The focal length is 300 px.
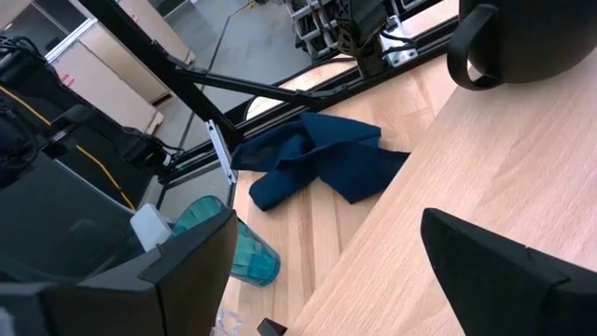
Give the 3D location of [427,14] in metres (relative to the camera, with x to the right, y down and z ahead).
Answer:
(0.290, -0.352, 0.677)

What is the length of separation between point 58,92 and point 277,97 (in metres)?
0.453

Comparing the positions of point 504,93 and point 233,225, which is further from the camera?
point 504,93

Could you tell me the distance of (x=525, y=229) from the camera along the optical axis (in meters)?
0.212

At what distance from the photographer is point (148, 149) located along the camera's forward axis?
2.553 ft

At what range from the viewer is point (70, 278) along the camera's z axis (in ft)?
4.132

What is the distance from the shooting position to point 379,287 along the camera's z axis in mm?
241

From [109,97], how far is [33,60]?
9.986 ft

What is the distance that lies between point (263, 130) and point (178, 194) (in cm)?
184.4

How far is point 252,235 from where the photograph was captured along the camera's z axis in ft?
1.450

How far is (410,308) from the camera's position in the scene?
22.0 cm

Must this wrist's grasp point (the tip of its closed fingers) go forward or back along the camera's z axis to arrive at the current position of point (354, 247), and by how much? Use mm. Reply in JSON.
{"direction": "forward", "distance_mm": 163}

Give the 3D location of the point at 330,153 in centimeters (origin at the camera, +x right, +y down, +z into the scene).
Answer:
(4.9, -2.6, 47.4)

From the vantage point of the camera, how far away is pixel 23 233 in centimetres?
108.4

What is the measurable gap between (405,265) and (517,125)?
156 millimetres

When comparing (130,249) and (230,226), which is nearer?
(230,226)

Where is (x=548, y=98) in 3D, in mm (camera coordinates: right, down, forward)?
(215, -62, 258)

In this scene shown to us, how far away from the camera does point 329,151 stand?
0.472m

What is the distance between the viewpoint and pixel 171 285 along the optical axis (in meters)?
0.063

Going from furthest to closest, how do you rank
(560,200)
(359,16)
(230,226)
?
(359,16) > (560,200) > (230,226)

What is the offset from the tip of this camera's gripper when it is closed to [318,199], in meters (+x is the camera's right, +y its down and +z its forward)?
(0.023, 0.031, 0.416)

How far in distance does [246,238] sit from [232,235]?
13.37 inches

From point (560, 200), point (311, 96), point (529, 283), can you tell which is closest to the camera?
point (529, 283)

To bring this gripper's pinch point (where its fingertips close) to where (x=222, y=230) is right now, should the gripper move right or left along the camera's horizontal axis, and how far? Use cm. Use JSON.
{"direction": "left", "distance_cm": 3.3}

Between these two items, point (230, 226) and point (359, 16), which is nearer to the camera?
point (230, 226)

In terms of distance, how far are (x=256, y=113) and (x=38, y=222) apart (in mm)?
945

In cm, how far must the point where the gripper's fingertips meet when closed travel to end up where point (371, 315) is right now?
16.0
